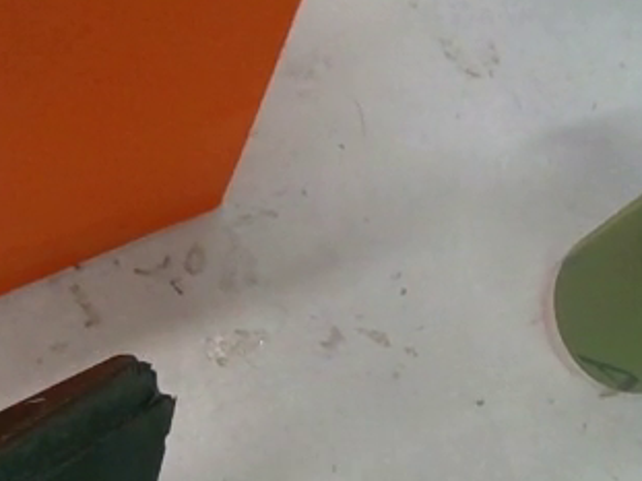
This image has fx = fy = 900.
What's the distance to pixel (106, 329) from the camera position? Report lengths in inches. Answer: 12.1 in
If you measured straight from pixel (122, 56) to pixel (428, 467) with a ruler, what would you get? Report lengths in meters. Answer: 0.197 m
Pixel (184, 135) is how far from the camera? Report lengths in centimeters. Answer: 23.7 cm
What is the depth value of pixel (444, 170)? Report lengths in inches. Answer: 13.7 in
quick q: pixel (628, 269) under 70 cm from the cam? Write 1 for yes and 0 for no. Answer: 1
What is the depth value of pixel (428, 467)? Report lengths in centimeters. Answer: 31.8 cm
